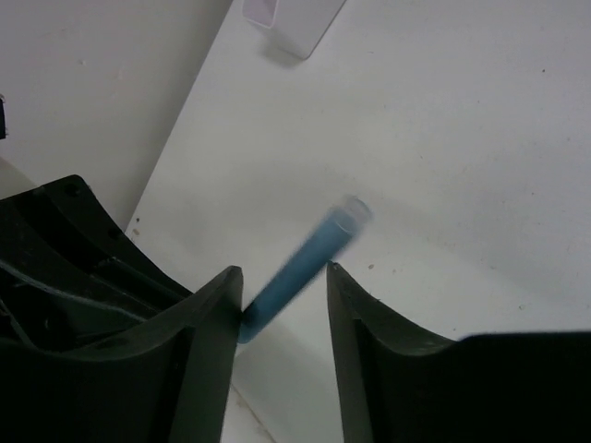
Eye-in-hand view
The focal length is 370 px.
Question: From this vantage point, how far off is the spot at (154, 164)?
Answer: 75.9cm.

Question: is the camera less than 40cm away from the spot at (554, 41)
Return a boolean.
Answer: True

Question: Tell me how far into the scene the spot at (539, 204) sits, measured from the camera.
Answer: 27.1cm.

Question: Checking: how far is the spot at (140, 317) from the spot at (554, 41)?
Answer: 36.1cm.

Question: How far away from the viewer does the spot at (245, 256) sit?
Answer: 47.7cm.

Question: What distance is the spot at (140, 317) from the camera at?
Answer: 16.1cm.

